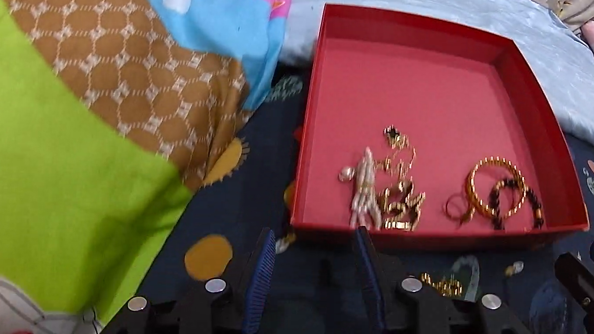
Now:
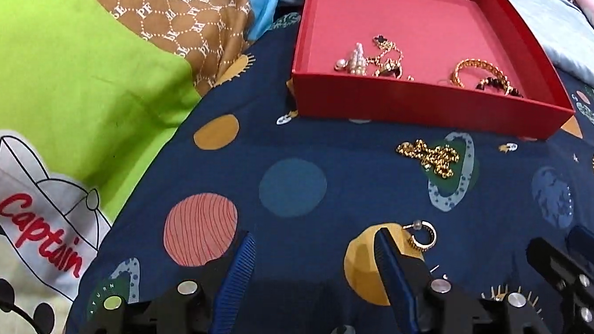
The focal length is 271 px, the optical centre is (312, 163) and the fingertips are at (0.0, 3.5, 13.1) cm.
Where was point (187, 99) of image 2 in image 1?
[175, 197]
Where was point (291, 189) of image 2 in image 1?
out of view
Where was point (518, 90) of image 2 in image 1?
[533, 190]
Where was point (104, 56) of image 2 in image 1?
[76, 172]
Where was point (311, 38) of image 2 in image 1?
[314, 138]
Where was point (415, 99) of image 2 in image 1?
[423, 241]
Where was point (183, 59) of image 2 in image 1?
[167, 161]
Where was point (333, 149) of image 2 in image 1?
[332, 289]
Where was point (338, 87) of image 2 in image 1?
[343, 234]
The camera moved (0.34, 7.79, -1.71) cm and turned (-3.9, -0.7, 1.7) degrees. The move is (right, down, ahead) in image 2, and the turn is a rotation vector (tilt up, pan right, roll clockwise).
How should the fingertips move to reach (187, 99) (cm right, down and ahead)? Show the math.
In image 1: (175, 197)
Lens distortion: too large to triangulate
Depth ≈ 22.0 cm
Right of the camera ≈ -11.2 cm
Down from the camera ≈ -5.8 cm
Offset = (right, down, depth) − fingertips = (-11.2, -5.8, 22.0) − (0.0, 3.5, 13.1) = (-11.2, -9.3, 8.9) cm
If I closed now, would that point be between the fingertips? no
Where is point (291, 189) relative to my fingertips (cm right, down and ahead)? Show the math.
In image 1: out of view, so can't triangulate
Depth ≈ 16.2 cm
Right of the camera = (x − centre x) × depth / focal length = (291 − 312) × 16.2 / 271 = -1.3 cm
Down from the camera = (y − centre y) × depth / focal length = (189 − 163) × 16.2 / 271 = 1.6 cm
Offset = (right, down, depth) − fingertips = (-1.3, 1.6, 16.2) − (0.0, 3.5, 13.1) = (-1.3, -1.9, 3.1) cm
If I closed now, would that point be between the fingertips? no
